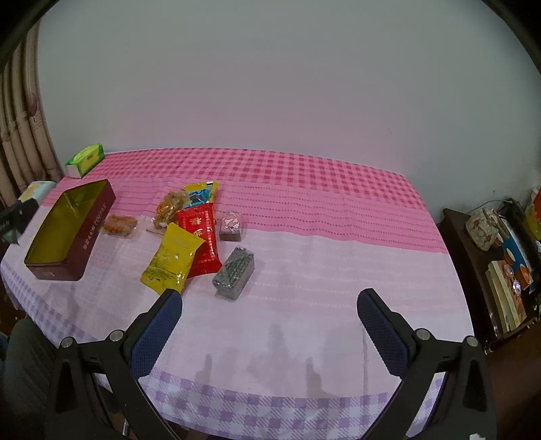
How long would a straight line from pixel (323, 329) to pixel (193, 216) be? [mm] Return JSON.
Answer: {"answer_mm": 240}
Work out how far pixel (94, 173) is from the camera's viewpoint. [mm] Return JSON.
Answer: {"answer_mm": 478}
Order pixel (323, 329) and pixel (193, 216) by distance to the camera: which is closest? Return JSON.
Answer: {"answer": "pixel (323, 329)"}
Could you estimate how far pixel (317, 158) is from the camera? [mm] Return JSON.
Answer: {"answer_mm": 530}
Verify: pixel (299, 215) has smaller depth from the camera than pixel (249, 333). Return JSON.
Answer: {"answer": false}
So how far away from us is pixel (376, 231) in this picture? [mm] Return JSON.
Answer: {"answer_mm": 355}
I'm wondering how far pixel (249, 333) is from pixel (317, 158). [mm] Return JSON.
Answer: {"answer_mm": 462}
